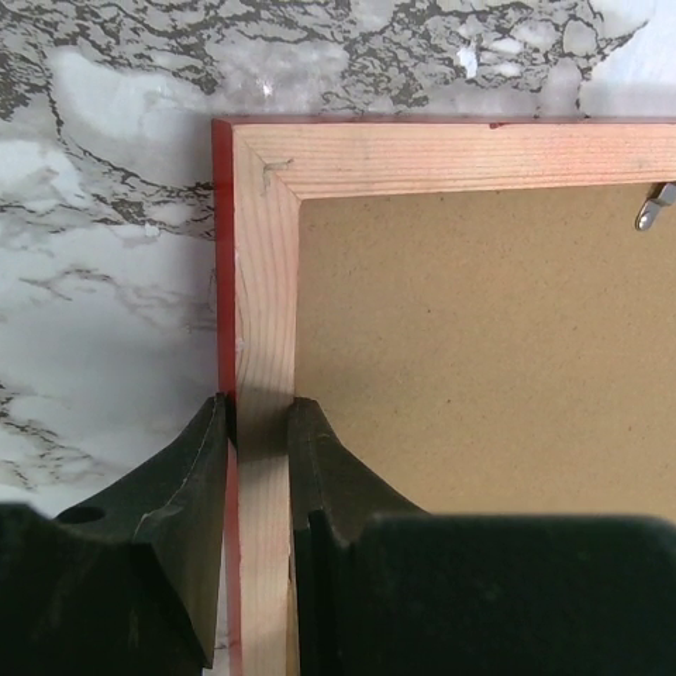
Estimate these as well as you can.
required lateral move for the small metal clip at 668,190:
Right.
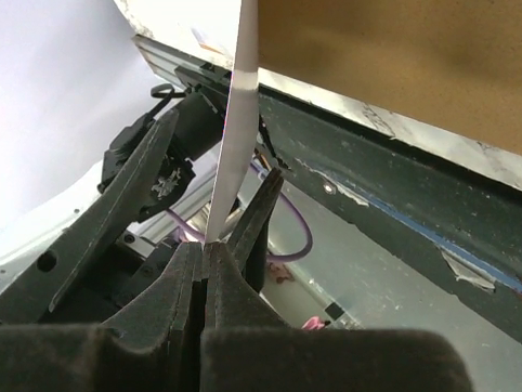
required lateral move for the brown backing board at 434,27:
Right.
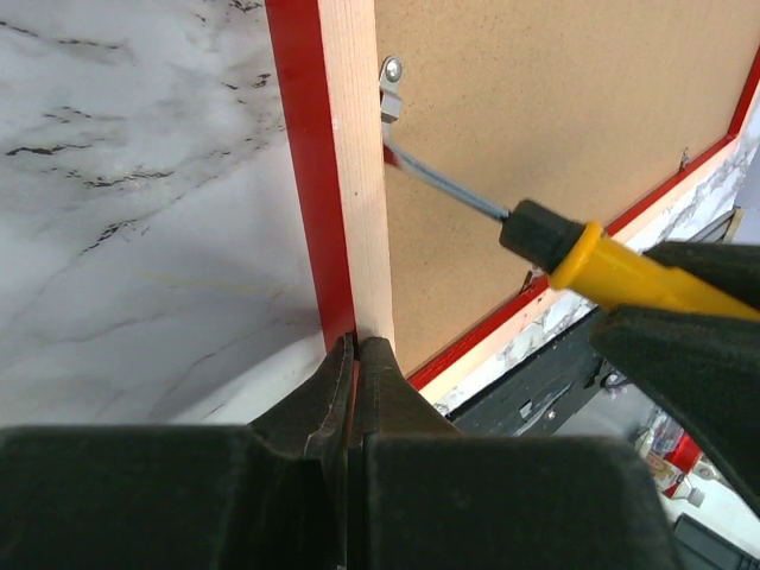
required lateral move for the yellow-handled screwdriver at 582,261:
Right.
